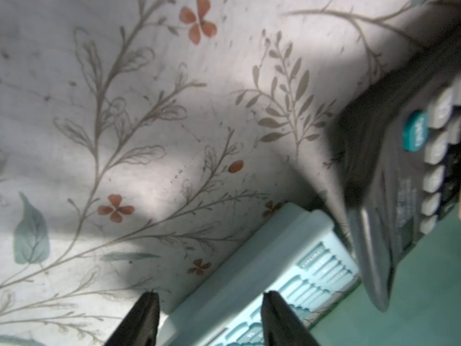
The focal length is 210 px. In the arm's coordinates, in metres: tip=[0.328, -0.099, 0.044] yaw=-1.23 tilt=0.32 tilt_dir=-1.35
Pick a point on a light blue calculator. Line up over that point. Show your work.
Light blue calculator: at (294, 259)
Going straight down, the gripper lands at: (190, 251)
Error right in the picture ~ 0.044 m
Error up in the picture ~ 0.011 m (measured parallel to the ground, though from here the point appears below the landing spot)
Picture right, in the arm's axes = (cos(yaw), sin(yaw)) = (cos(-1.23), sin(-1.23)) = (0.334, -0.942)
Picture up, in the arm's axes = (-sin(yaw), cos(yaw)) = (0.942, 0.334)
Move = error right * picture right + error up * picture up = 0.044 * (0.334, -0.942) + 0.011 * (0.942, 0.334) = (0.025, -0.038) m
New position = tip + move = (0.328, -0.099) + (0.025, -0.038) = (0.353, -0.137) m
Distance to move = sqrt(0.025**2 + (-0.038)**2) = 0.045 m
Lined up before moving (within 0.02 m)? 0.045 >= 0.02, so no
